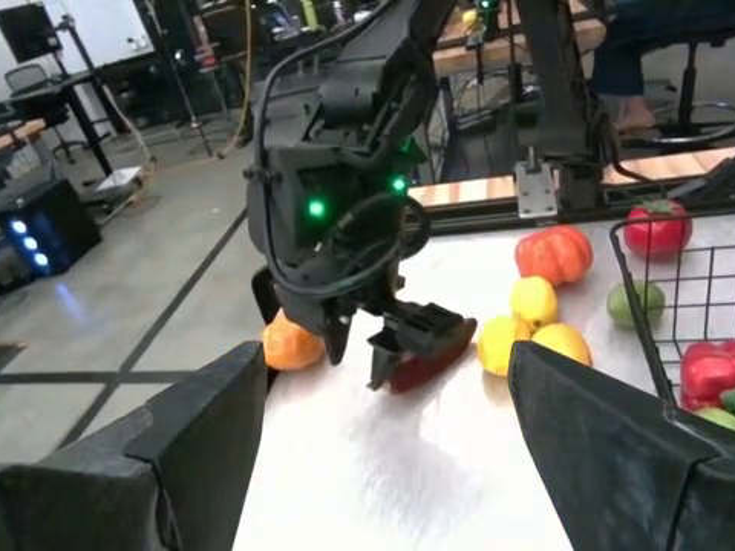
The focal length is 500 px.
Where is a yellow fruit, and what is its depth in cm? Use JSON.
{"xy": [506, 329], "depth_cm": 48.1}
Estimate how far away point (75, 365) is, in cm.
233.5
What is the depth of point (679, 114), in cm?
248.5
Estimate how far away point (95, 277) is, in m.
3.09
